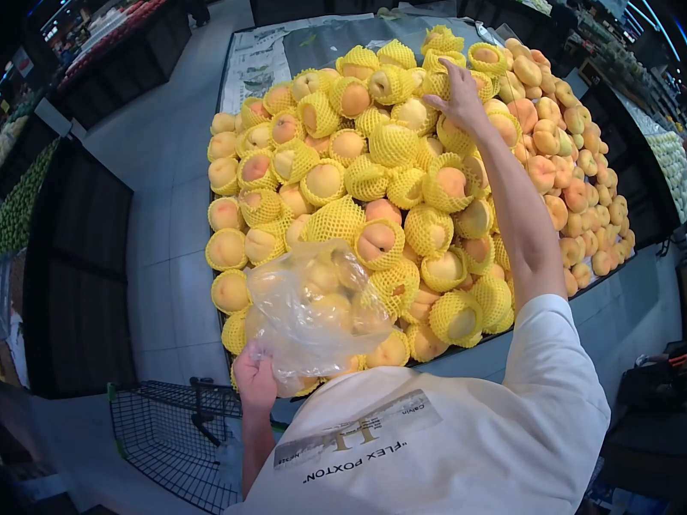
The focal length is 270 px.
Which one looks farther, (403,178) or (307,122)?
(307,122)

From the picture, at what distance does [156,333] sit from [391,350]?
1.56 metres

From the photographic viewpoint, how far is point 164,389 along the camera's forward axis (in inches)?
32.27

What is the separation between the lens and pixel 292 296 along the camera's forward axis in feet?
0.88

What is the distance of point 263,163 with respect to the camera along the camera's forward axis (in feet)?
1.64

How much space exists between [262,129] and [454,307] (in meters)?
0.53

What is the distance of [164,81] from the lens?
5.729 feet

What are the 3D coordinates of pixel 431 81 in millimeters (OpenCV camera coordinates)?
(153, -314, 376)

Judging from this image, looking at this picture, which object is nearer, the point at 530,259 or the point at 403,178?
the point at 530,259

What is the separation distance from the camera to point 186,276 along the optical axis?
1424mm

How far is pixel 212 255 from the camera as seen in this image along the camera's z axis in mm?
503

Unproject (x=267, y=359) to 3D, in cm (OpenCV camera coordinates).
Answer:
(-10.8, 14.3, 34.4)

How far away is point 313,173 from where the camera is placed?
1.610 feet

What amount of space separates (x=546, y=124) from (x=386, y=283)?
21.32 inches

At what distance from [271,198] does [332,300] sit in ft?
0.76

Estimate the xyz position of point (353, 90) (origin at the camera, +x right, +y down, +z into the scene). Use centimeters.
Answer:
(1.7, -31.3, 42.3)

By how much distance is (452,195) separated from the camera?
381 millimetres

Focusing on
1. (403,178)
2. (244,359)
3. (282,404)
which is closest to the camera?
(244,359)

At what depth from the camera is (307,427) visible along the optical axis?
29.5 cm

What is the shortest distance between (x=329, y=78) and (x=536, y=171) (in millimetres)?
506

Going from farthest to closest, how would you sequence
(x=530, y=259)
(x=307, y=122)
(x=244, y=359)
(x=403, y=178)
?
1. (x=307, y=122)
2. (x=403, y=178)
3. (x=244, y=359)
4. (x=530, y=259)

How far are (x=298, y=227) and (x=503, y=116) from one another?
1.511ft
